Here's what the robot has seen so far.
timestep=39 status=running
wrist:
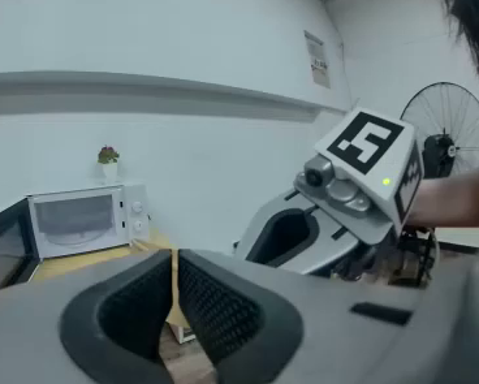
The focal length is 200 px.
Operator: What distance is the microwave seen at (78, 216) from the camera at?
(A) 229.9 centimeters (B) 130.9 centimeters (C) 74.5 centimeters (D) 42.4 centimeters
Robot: C
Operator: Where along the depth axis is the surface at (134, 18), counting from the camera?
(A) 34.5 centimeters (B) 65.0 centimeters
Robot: B
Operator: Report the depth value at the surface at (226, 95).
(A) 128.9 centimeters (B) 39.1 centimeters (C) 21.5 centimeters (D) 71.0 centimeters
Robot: A
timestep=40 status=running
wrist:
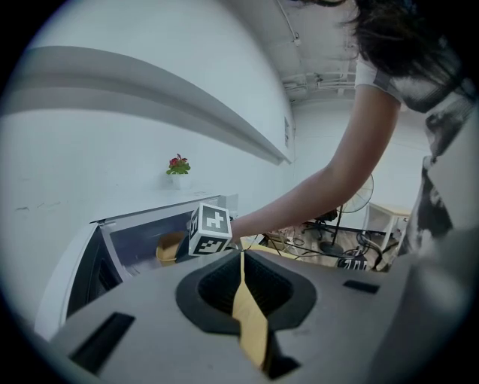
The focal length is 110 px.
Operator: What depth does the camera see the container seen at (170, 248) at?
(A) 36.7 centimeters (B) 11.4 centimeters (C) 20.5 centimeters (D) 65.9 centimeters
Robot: A
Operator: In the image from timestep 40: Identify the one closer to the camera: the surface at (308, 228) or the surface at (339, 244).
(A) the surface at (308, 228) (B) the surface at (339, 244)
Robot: B
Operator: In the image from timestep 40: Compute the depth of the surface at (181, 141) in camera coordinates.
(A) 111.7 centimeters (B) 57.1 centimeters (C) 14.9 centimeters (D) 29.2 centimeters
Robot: B
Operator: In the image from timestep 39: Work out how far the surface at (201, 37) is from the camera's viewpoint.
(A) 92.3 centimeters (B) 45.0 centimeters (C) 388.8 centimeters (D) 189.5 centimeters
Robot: A
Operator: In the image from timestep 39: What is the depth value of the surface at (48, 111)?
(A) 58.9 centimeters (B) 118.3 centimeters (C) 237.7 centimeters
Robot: A
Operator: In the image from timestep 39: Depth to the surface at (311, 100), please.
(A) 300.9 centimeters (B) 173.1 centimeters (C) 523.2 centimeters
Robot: B
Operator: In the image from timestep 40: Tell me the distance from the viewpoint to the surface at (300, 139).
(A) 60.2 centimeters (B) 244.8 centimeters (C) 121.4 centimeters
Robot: B
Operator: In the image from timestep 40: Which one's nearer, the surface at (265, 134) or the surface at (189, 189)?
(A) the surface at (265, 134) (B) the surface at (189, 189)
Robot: B
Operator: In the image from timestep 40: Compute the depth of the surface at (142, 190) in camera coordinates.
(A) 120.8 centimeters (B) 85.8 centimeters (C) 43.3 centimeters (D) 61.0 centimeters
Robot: C
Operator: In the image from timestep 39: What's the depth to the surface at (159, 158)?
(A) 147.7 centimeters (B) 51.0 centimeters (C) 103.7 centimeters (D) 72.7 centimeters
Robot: C
